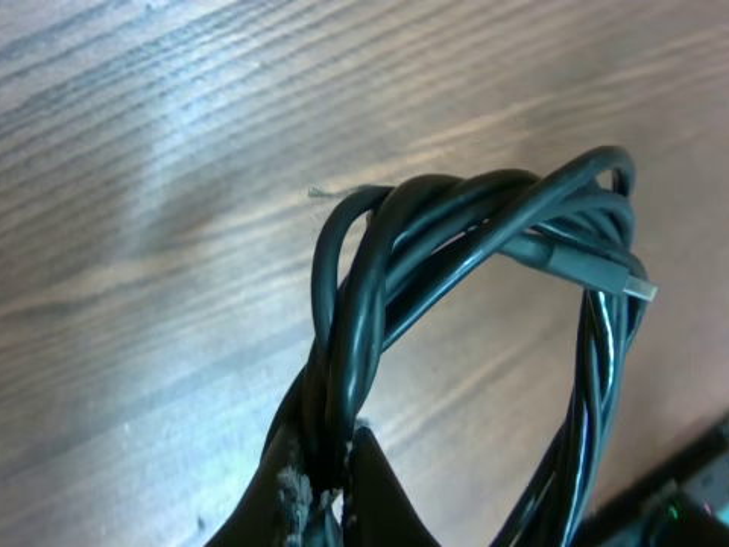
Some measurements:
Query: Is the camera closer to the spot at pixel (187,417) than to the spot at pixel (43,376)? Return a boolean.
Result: False
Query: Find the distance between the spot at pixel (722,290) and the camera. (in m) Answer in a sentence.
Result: The distance between the lens and the spot at pixel (722,290) is 0.46 m.
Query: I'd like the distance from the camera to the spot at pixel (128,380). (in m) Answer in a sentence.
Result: From where the picture was taken, the spot at pixel (128,380) is about 0.25 m away.
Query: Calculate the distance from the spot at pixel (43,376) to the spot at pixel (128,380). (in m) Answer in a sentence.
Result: The actual distance between the spot at pixel (43,376) and the spot at pixel (128,380) is close to 0.04 m.
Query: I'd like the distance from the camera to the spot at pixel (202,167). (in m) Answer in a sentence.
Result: From the viewpoint of this photo, the spot at pixel (202,167) is 0.24 m away.
